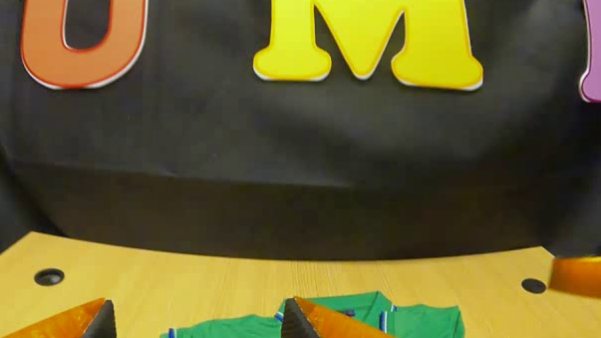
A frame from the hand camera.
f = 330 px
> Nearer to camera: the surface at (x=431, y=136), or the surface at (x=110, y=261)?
The surface at (x=110, y=261)
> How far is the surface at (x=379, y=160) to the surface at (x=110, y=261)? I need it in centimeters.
~49 cm
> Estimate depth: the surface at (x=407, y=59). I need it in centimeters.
~47 cm
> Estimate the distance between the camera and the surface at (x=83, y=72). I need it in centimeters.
~39 cm
